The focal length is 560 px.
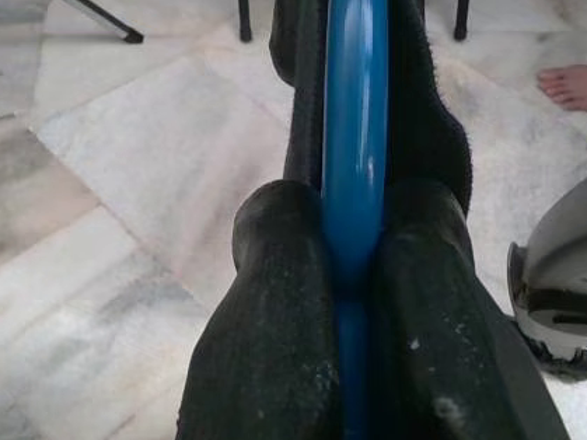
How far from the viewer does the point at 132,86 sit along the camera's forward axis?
104.7cm

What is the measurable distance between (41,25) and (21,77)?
13.7 centimetres

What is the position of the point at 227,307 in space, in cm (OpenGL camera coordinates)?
(-0.8, -1.1, -6.8)

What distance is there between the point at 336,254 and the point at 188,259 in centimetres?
82.6

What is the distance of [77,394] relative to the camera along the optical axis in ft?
2.646

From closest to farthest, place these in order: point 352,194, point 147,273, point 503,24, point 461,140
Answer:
point 352,194, point 461,140, point 147,273, point 503,24

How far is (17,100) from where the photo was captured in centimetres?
105.4

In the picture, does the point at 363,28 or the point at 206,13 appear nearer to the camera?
the point at 363,28

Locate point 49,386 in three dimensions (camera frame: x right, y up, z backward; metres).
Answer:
(-0.350, -0.238, -0.814)

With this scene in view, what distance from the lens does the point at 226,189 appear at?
36.84 inches

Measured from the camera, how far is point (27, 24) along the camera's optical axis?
3.746 ft

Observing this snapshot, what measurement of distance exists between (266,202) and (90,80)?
1083 millimetres

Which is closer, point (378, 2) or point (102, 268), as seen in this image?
point (378, 2)

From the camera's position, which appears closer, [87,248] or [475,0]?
[87,248]

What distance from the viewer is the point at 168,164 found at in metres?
0.965

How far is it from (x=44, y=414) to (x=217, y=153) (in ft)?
1.564

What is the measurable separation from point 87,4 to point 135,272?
0.517 meters

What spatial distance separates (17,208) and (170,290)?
32.0 cm

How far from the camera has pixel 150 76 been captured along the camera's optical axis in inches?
41.48

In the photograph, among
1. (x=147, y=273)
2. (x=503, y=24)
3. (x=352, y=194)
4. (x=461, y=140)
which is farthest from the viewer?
(x=503, y=24)

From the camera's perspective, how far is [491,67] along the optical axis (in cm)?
99.8

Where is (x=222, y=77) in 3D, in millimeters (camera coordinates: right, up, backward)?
(-134, 267, -1040)

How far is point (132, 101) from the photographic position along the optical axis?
103.1 centimetres
